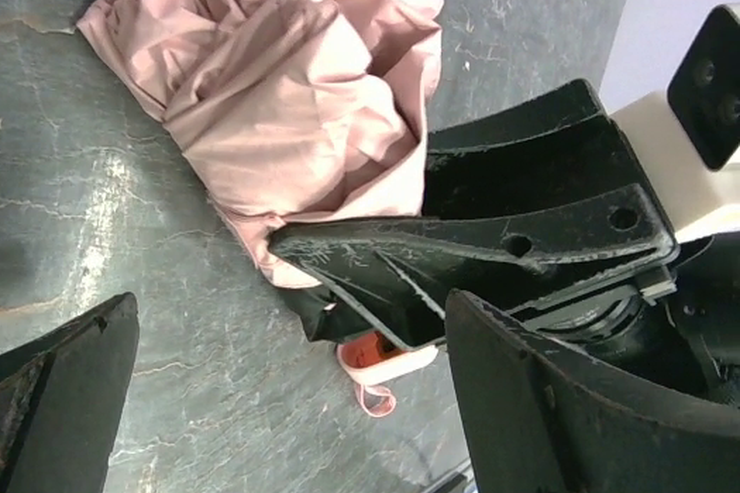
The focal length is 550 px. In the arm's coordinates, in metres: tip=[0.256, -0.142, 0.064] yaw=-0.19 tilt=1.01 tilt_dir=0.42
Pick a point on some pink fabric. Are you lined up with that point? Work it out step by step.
Pink fabric: pixel (284, 64)
Spot straight below the gripper: (150, 256)
Gap right in the image: about 0.003 m
Gap up in the image: about 0.063 m
Image right, in the arm's axes = (cos(yaw), sin(yaw)) = (cos(-0.19), sin(-0.19)) = (0.982, -0.189)
Image up, in the arm's axes = (-sin(yaw), cos(yaw)) = (0.189, 0.982)
Move = gap right * image right + gap up * image up = 0.003 * (0.982, -0.189) + 0.063 * (0.189, 0.982) = (0.015, 0.061) m
Target = tip + move = (0.256, -0.142) + (0.015, 0.061) = (0.271, -0.081) m
Length of the move = sqrt(0.015^2 + 0.061^2) = 0.063 m
Lined up (within 0.02 m)? 0.063 >= 0.02, so no
